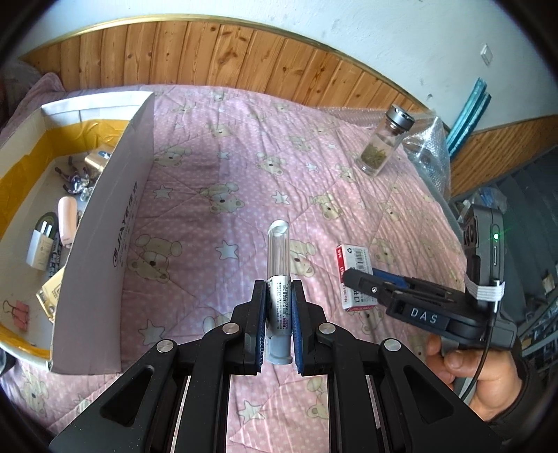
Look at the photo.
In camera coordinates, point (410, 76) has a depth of 20.5 inches.
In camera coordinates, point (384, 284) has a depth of 6.5 inches.
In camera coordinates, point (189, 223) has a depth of 10.1 inches.
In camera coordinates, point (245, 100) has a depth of 19.9 inches.
